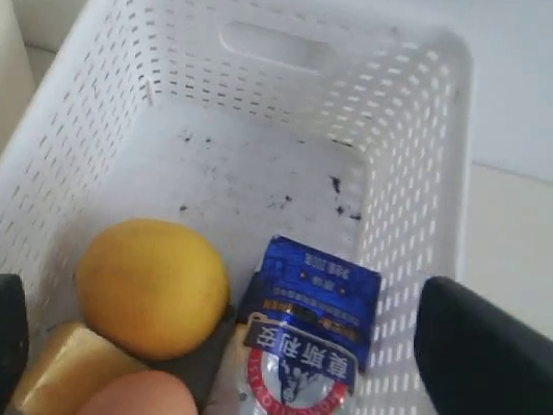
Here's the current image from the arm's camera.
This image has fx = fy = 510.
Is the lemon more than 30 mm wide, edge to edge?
yes

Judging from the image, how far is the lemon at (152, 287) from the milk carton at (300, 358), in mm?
58

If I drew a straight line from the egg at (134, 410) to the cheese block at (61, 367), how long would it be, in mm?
32

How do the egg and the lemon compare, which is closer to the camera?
egg

